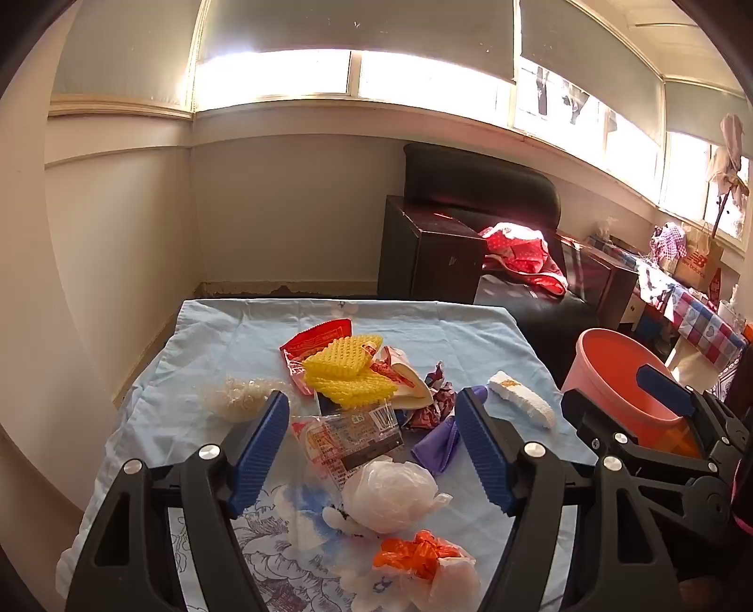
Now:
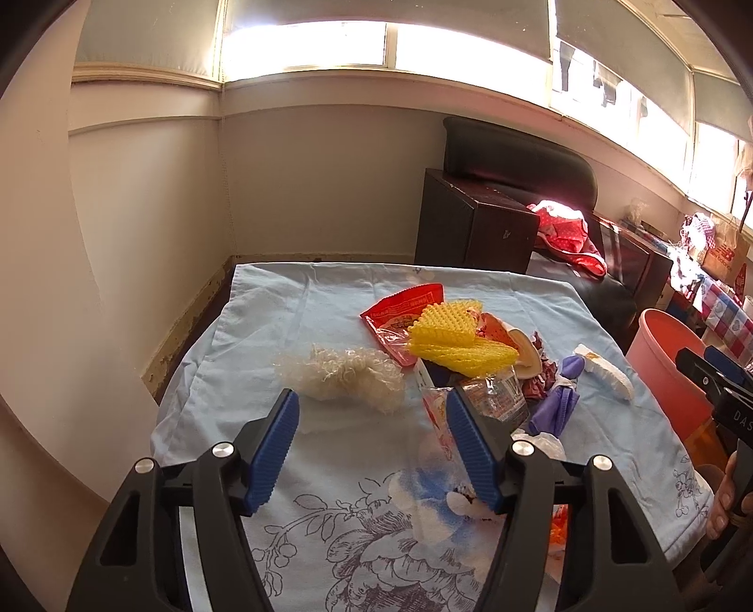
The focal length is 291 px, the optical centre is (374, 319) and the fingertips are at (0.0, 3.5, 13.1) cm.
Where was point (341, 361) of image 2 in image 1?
[244, 390]
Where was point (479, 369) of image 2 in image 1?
[349, 401]
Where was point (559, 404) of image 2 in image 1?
[449, 434]
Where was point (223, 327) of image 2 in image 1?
[166, 357]
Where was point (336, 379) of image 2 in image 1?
[238, 405]
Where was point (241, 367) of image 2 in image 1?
[178, 392]
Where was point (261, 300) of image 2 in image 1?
[200, 334]
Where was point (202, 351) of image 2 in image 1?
[148, 377]
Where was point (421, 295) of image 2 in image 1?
[332, 329]
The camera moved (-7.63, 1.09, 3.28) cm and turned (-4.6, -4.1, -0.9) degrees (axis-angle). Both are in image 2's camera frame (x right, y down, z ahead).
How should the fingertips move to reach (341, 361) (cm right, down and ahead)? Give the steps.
In image 1: (244, 390)
Lens distortion: too large to triangulate
Estimated depth ≈ 21.7 cm
Right of the camera = (x - centre x) × depth / focal length = (341 - 374) × 21.7 / 291 = -2.5 cm
Down from the camera = (y - centre y) × depth / focal length = (361 - 319) × 21.7 / 291 = 3.1 cm
From the fingertips = (right, down, depth) - fingertips = (-2.5, 3.1, 21.7) - (0.0, 3.5, 13.1) = (-2.5, -0.4, 8.6) cm
Would closing now pinch that exact spot? no
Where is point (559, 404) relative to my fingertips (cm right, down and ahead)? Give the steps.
In image 1: (449, 434)
Lens distortion: too large to triangulate
Estimated depth ≈ 20.2 cm
Right of the camera ≈ 15.7 cm
Down from the camera ≈ 7.2 cm
From the fingertips = (right, down, depth) - fingertips = (15.7, 7.2, 20.2) - (0.0, 3.5, 13.1) = (15.7, 3.7, 7.1) cm
Would closing now pinch that exact spot? no
